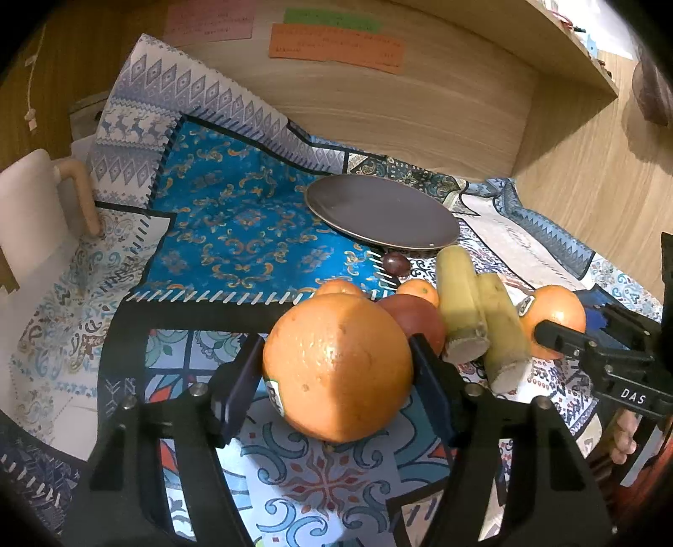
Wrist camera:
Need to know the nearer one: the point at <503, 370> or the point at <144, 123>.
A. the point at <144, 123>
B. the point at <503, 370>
B. the point at <503, 370>
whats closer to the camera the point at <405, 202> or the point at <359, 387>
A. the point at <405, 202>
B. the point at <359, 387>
B. the point at <359, 387>
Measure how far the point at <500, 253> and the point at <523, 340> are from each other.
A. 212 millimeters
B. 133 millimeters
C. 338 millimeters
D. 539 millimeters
A. 212 millimeters
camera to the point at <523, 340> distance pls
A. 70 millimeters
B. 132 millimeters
B. 132 millimeters
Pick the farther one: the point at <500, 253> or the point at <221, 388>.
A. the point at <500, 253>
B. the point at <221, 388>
A. the point at <500, 253>
